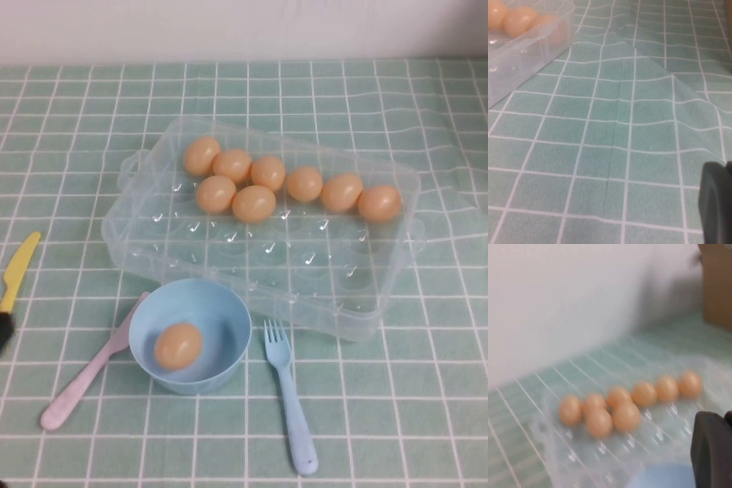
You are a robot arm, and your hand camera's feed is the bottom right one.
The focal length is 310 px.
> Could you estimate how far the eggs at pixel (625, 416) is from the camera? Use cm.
50.7 cm
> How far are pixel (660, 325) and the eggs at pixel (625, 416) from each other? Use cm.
51.6 cm
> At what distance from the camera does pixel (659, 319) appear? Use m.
0.950 m
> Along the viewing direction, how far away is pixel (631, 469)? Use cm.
45.1 cm
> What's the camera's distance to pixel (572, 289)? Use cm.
75.1 cm
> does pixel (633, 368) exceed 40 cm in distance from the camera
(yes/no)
yes
